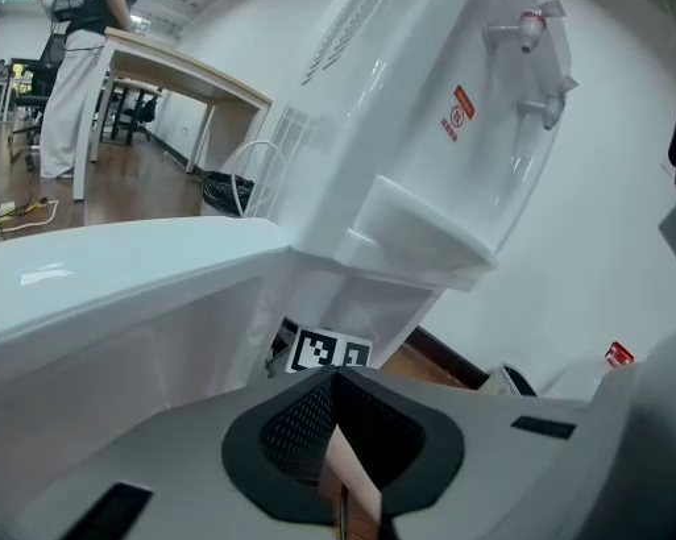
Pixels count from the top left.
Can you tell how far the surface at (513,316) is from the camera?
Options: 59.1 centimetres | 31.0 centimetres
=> 59.1 centimetres
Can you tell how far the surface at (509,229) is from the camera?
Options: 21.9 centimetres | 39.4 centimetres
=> 21.9 centimetres
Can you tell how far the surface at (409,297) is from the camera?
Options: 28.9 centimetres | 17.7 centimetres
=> 28.9 centimetres
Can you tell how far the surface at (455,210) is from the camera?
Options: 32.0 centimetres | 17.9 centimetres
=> 17.9 centimetres
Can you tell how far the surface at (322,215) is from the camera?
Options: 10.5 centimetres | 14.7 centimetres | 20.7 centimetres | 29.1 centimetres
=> 10.5 centimetres
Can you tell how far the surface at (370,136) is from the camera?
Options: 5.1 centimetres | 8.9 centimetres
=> 8.9 centimetres
